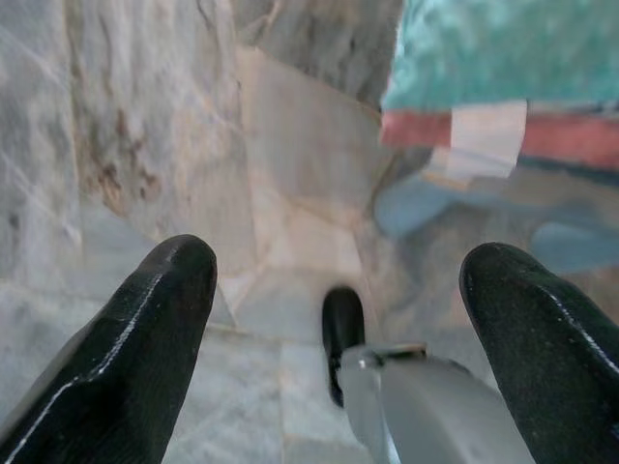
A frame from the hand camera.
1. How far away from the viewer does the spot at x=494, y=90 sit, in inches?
9.4in from the camera.
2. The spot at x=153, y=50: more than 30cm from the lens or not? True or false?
true
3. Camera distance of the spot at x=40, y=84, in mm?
Depth: 712mm.
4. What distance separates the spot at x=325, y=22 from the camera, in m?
Estimated at 0.702m.
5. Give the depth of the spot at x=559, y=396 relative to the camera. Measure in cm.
Maybe 6.7cm.
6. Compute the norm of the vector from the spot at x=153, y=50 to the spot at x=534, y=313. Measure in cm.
approx 79.7cm
